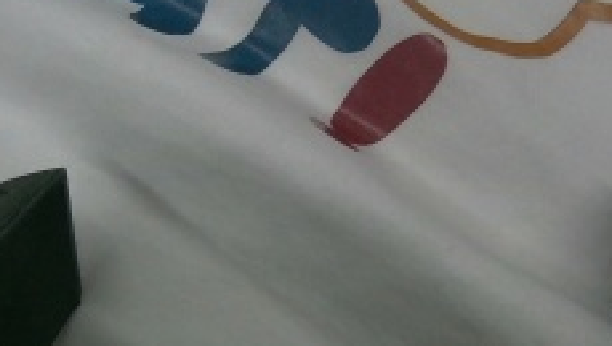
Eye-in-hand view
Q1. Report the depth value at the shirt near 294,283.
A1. About 8.3 centimetres

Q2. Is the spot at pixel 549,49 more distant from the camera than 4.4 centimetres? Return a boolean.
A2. True

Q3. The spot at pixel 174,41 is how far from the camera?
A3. About 10.7 centimetres

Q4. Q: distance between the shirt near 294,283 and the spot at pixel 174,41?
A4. About 5.2 centimetres

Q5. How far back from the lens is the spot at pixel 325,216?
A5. About 8.3 centimetres

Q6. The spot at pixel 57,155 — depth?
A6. About 8.9 centimetres

